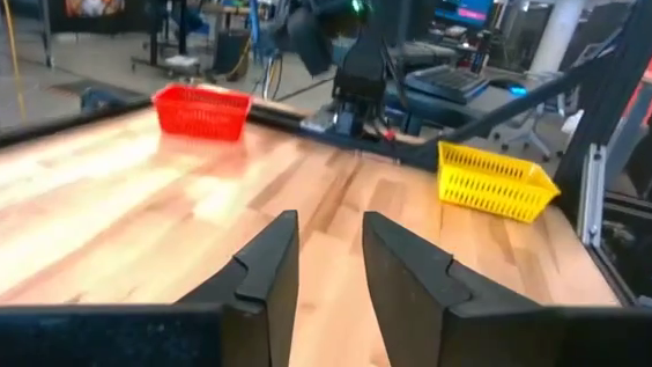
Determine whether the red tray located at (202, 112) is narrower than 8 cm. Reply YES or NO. NO.
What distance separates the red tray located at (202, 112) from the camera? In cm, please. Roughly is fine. ~59 cm.
